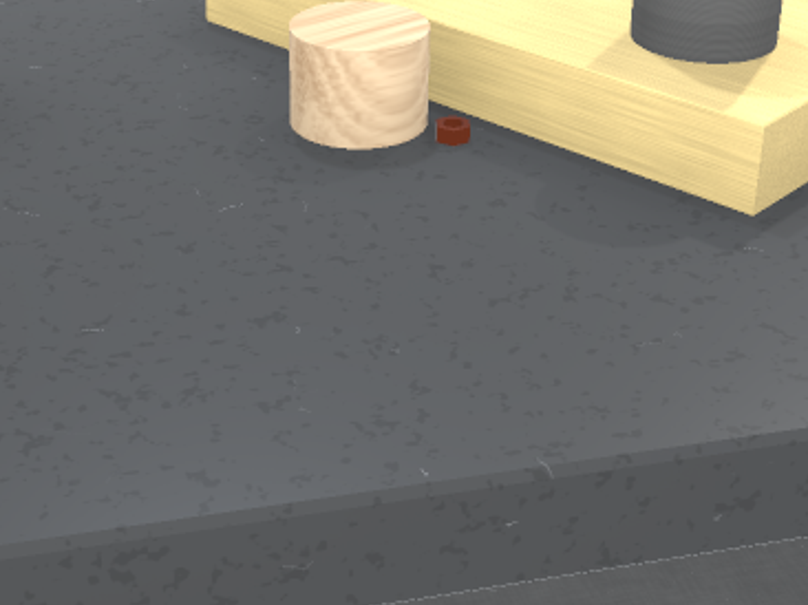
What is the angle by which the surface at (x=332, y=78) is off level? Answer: 90 deg
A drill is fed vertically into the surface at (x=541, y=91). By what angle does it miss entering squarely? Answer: 90 deg
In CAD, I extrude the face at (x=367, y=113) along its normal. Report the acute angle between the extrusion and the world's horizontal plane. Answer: 0 deg
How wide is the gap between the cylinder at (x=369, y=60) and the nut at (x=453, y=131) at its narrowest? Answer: 4 mm
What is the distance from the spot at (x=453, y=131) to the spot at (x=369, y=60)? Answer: 33 mm
